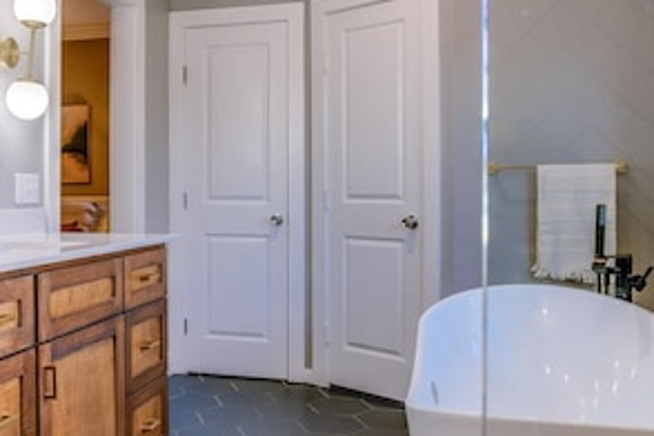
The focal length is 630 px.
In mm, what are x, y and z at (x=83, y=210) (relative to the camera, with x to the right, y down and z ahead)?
(-1870, -62, 4653)

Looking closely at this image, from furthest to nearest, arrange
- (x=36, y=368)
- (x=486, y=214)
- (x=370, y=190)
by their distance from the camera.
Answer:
1. (x=370, y=190)
2. (x=486, y=214)
3. (x=36, y=368)

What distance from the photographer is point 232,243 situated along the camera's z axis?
3.48 meters

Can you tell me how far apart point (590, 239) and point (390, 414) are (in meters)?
1.13

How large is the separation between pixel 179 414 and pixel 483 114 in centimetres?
187

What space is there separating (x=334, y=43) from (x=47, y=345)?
2.14 meters

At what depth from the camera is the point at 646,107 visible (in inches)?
91.5

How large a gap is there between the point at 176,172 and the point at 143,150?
336 mm

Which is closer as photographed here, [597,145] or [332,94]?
[597,145]

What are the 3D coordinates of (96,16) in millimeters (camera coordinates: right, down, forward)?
(-1690, -1471, 4410)

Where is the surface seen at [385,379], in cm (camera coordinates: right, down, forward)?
(26, 74, 300)

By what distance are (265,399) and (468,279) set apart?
117cm

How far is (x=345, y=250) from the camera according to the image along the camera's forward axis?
3177 millimetres

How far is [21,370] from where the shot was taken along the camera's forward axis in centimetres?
147

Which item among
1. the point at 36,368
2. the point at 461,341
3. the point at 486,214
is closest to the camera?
the point at 36,368

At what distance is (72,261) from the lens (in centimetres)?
167

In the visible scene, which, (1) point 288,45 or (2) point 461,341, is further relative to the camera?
(1) point 288,45

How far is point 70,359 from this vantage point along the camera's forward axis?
167 centimetres

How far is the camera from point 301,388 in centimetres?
331

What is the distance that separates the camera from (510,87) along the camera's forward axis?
93.6 inches

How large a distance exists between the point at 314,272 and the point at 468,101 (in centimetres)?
119

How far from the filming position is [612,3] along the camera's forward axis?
227cm

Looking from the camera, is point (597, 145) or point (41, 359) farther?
point (597, 145)
